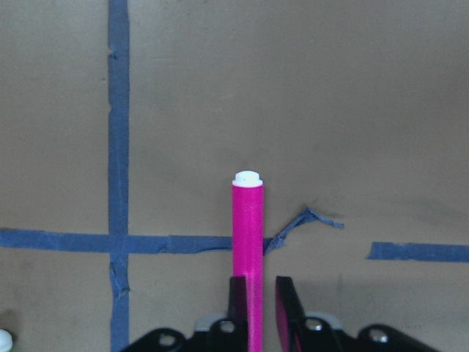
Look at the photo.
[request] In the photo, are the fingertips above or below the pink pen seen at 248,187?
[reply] below
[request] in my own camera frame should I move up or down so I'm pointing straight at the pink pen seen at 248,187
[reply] up
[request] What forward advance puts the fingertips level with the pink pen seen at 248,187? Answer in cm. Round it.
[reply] 1cm
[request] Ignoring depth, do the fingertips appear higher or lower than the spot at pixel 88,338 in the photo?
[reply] higher
